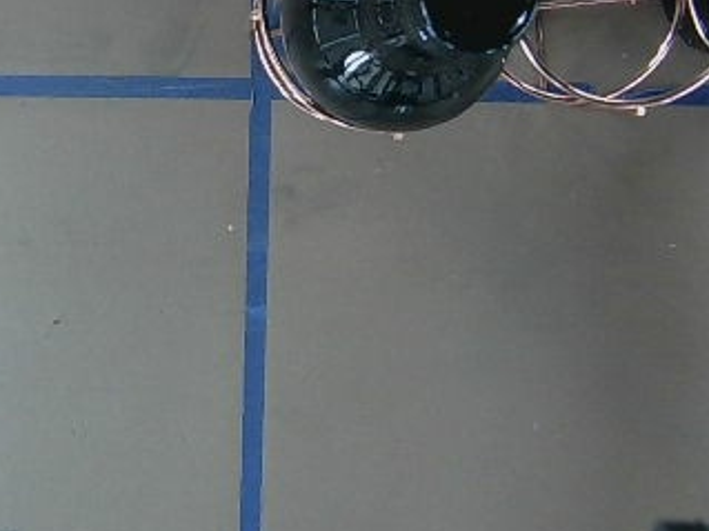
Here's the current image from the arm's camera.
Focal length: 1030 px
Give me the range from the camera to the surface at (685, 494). Approx. 20.3 inches.
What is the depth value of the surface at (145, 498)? Approx. 19.3 inches.
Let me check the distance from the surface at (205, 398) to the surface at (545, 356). Approx. 6.3 inches.
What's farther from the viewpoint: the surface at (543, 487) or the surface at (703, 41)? The surface at (543, 487).
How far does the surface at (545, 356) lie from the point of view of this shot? Approx. 19.5 inches.
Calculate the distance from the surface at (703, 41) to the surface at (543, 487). Approx. 8.6 inches.
